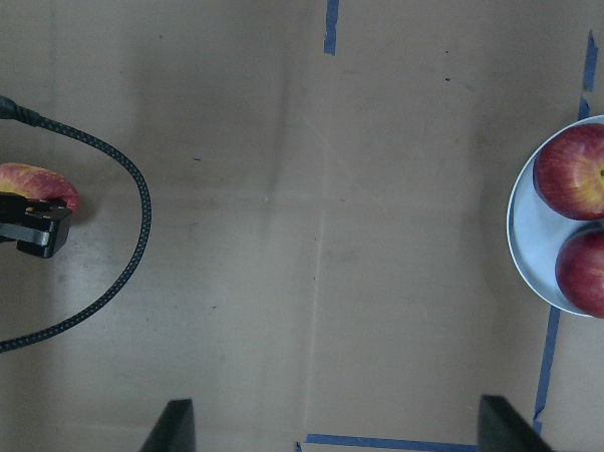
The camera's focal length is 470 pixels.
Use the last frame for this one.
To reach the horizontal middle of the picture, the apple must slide left.
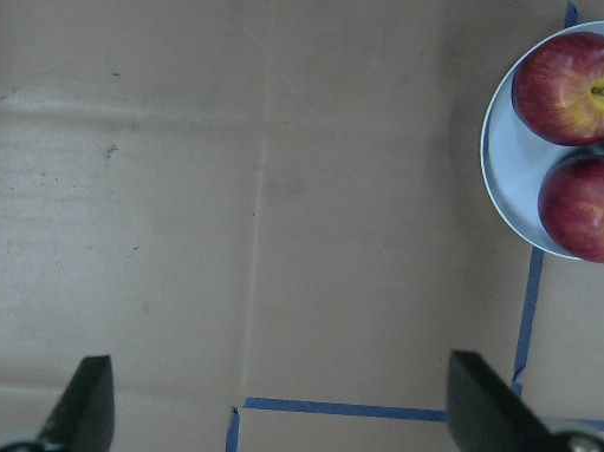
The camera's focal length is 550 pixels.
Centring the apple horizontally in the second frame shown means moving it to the left.
